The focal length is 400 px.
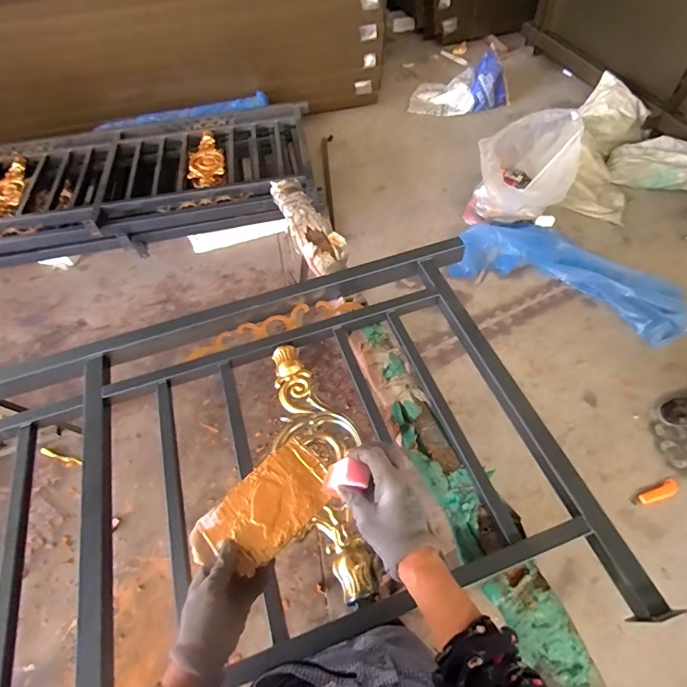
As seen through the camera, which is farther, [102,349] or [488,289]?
[488,289]

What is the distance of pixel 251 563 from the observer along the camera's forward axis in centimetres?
51.2

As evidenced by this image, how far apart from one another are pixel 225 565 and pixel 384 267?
0.804m

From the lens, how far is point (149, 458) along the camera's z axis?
1672mm

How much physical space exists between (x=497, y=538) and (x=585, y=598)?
860mm

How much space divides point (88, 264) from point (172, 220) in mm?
688

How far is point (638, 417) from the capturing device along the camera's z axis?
64.12 inches

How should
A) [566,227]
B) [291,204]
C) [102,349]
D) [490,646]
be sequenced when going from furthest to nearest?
[566,227] > [291,204] > [102,349] > [490,646]

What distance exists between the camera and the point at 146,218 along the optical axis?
216.5cm

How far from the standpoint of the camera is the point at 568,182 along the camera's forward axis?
1.799 meters

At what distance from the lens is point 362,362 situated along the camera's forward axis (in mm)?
959

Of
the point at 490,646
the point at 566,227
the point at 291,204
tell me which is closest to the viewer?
the point at 490,646

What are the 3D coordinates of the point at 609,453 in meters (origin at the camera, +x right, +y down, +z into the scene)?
(1.033, 0.427, 1.563)

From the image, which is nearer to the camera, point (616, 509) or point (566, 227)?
point (616, 509)

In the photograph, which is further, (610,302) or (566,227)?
(566,227)

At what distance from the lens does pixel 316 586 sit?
1321 mm

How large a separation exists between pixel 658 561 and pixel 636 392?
65.3 cm

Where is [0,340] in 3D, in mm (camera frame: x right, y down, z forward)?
(-1908, -19, 2237)

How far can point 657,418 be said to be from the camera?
162.2cm

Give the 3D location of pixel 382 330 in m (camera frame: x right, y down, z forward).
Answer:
(0.099, -0.033, 1.011)

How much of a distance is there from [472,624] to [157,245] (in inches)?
97.42

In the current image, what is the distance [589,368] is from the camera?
1768 mm

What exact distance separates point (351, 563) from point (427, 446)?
27.4cm
